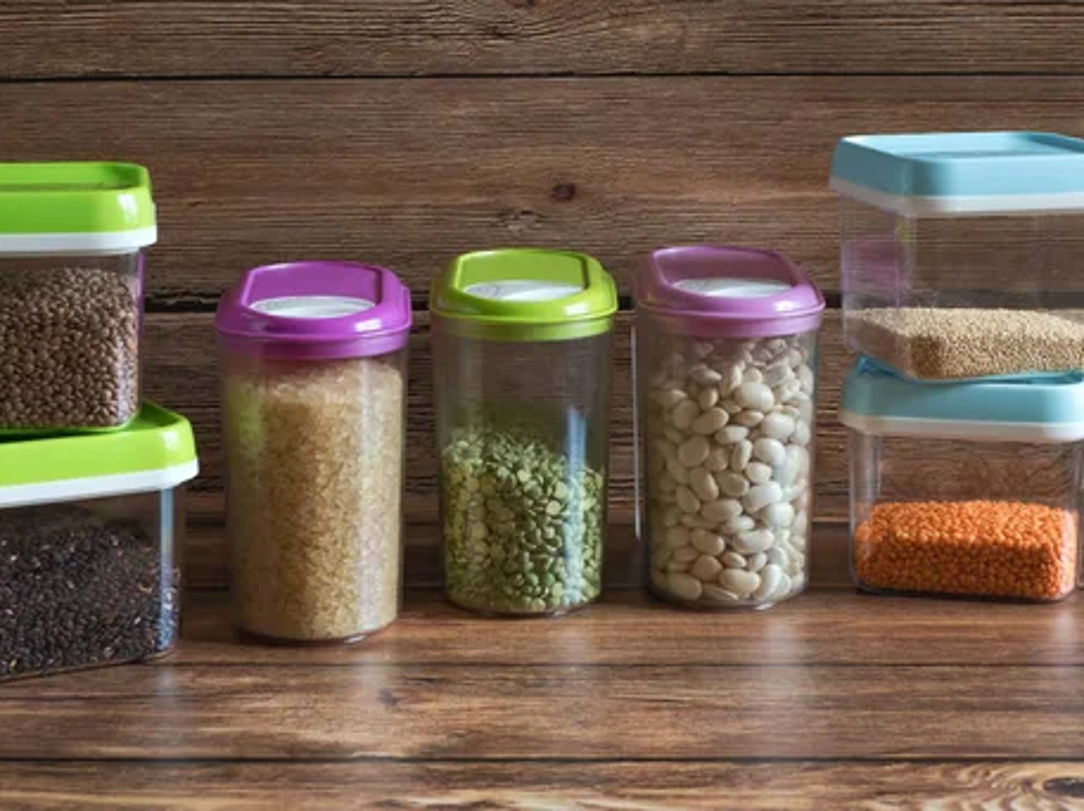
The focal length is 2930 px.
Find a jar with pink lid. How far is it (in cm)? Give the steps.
Position in the image: (724, 423)
Edges: (724, 247), (729, 608)
Span in the image = √((729 - 724)² + (608 - 247)²) = 361 px
Real span ≈ 16.1 cm
Depth = focal length × real span / span in the image = 2930 × 16.1 / 361 = 130.7 cm
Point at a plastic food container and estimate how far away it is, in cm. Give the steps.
Position in the image: (316, 446)
Edges: (311, 641), (316, 262)
Span in the image = √((316 - 311)² + (641 - 262)²) = 379 px
Real span ≈ 16.4 cm
Depth = focal length × real span / span in the image = 2930 × 16.4 / 379 = 126.8 cm
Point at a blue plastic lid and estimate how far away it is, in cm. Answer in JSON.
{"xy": [983, 174], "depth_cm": 127.6}
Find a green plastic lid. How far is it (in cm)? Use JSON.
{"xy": [39, 463], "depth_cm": 121.8}
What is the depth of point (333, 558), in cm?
126.8
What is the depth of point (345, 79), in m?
1.41
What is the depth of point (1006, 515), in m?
1.32
